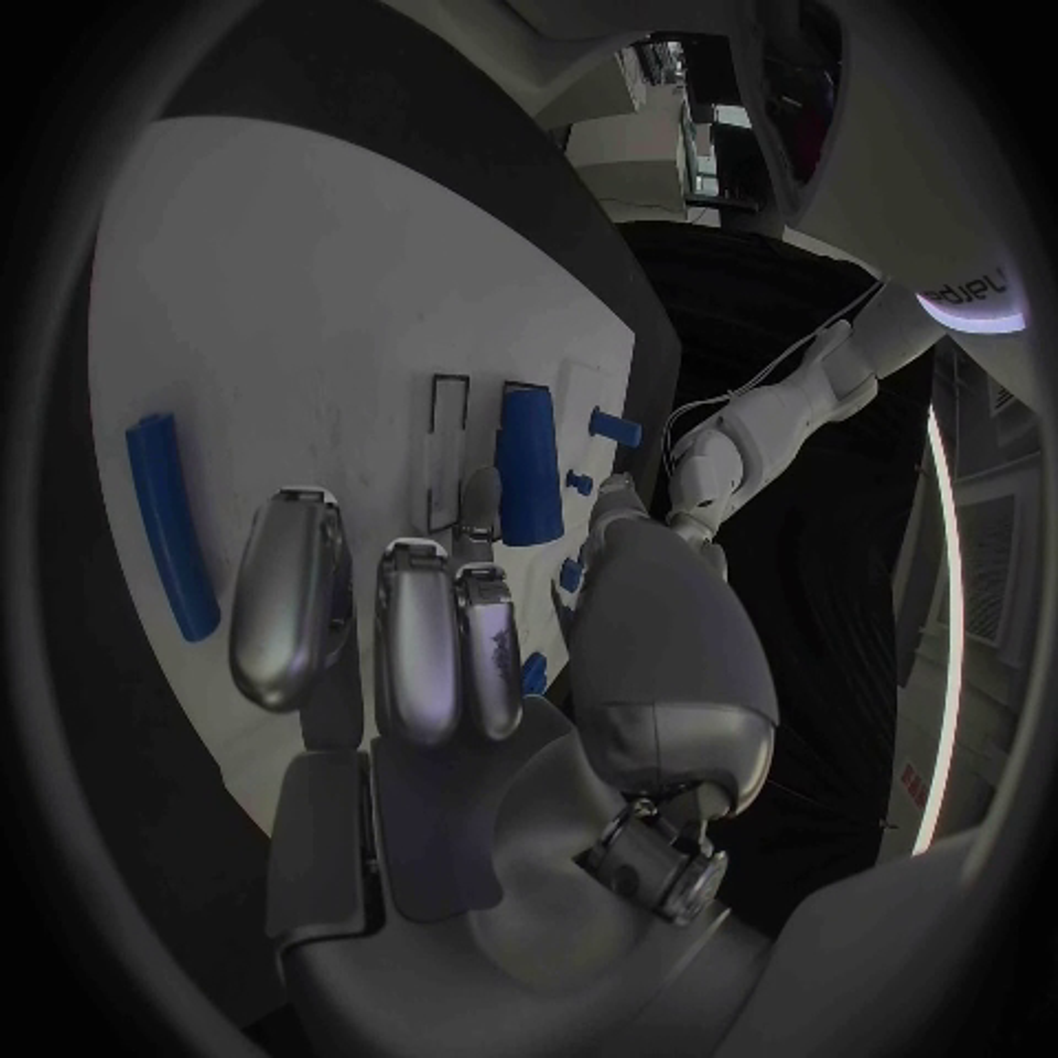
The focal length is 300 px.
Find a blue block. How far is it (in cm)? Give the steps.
Location: (530, 457)
Edges: (496, 465), (556, 461)
Apparent size = √((556 - 496)² + (465 - 461)²) = 60 px
True size ≈ 3.0 cm
Depth = focal length × true size / apparent size = 300 × 3.0 / 60 = 15.0 cm
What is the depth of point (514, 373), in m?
0.160
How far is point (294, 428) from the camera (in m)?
0.080
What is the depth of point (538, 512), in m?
0.148
